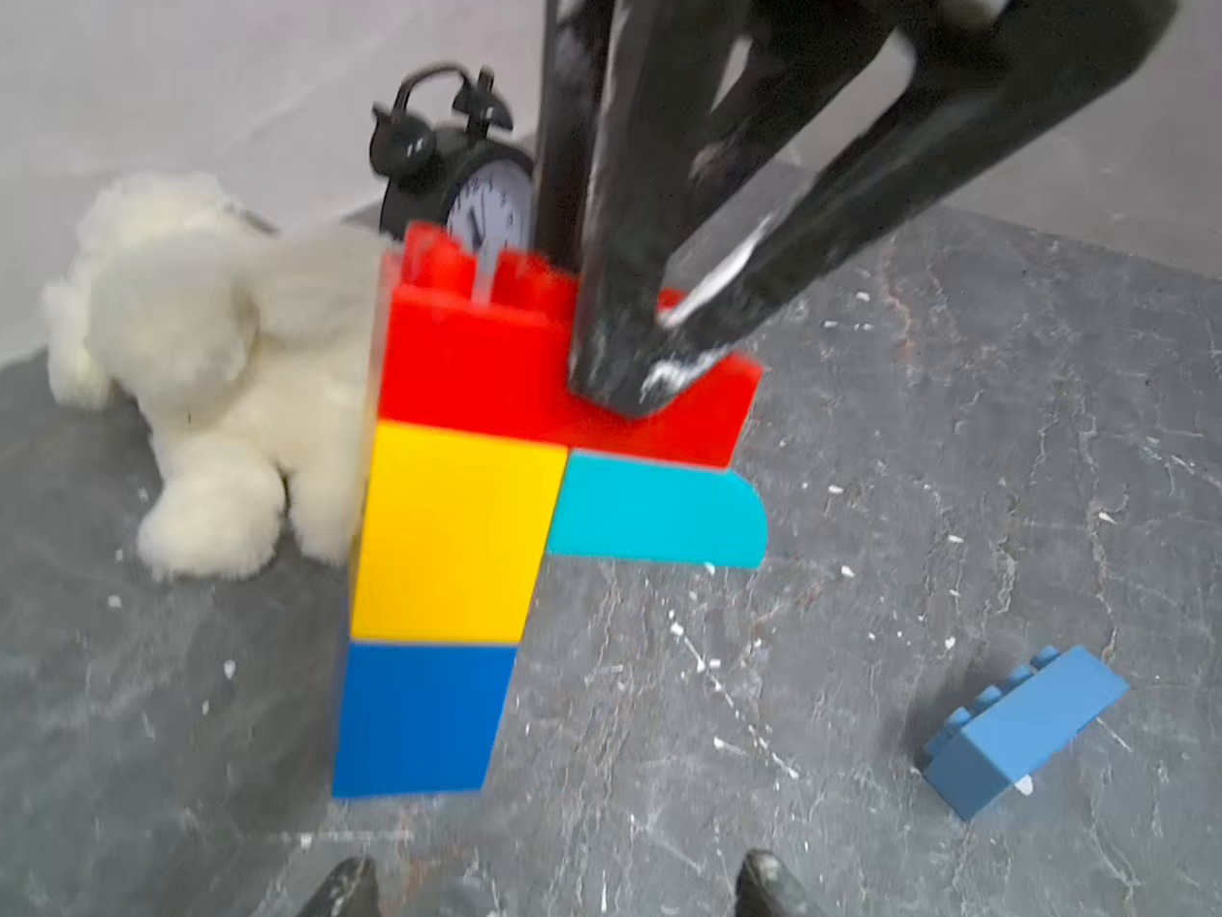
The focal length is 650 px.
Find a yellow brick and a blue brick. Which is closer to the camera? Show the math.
Yellow brick: pixel (462, 491), depth ≈ 10.3 cm
Blue brick: pixel (998, 738), depth ≈ 20.8 cm
Comparison: 10.3 < 20.8
Closer to the camera: yellow brick
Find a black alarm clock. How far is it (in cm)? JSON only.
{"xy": [455, 176], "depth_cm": 34.3}
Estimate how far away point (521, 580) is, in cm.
11.3
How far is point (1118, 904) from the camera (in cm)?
20.5
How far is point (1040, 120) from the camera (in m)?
0.079
